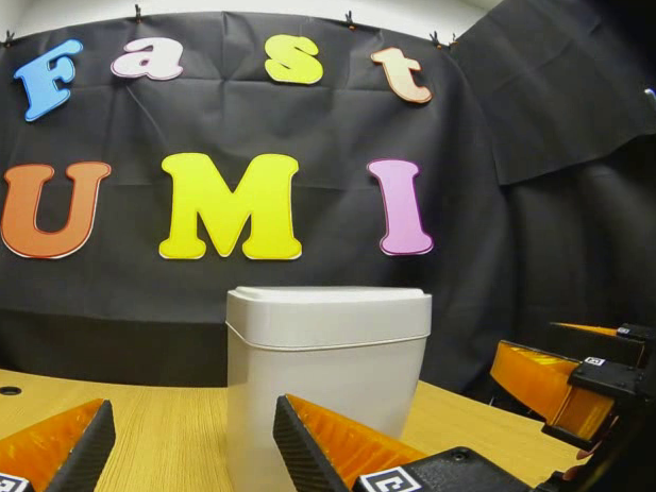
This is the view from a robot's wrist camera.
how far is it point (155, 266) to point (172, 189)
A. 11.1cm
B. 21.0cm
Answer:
B
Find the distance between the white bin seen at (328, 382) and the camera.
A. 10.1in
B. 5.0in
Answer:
A
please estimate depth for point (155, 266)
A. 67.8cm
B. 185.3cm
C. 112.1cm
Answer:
A
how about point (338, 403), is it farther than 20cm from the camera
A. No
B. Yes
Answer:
B
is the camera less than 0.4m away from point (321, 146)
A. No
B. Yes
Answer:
A
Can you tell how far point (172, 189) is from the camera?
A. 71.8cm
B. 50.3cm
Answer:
A
